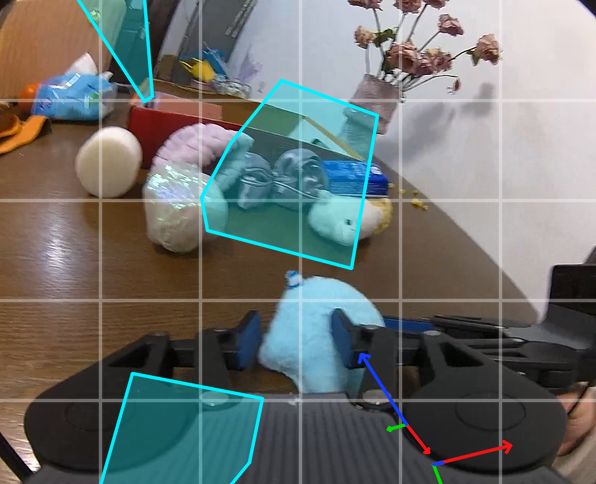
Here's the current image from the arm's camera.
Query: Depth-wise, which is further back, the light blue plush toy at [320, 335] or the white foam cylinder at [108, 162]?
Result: Measured from the camera, the farther of the light blue plush toy at [320, 335] and the white foam cylinder at [108, 162] is the white foam cylinder.
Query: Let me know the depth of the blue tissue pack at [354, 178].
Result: Judging by eye, the blue tissue pack at [354, 178] is 11.7 in from the camera.
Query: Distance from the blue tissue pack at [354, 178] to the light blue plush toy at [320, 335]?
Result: In the real scene, the light blue plush toy at [320, 335] and the blue tissue pack at [354, 178] are separated by 7.9 in, point to point.
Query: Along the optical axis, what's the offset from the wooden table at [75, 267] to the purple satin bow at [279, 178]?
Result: Along the optical axis, the purple satin bow at [279, 178] is offset behind the wooden table at [75, 267] by 6.4 in.
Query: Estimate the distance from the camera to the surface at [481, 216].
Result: The estimated depth of the surface at [481, 216] from the camera is 25.0 in.
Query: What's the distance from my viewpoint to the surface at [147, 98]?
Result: The camera is separated from the surface at [147, 98] by 12.7 in.
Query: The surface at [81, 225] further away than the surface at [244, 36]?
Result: No
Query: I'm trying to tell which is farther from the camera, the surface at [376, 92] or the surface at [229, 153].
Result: Of the surface at [376, 92] and the surface at [229, 153], the camera is farther from the surface at [376, 92].
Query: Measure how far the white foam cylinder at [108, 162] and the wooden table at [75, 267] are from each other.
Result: A straight line from the white foam cylinder at [108, 162] to the wooden table at [75, 267] would be 3.7 in long.
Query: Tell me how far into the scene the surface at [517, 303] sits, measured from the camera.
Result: Relative to the camera, the surface at [517, 303] sits at a depth of 17.5 in.
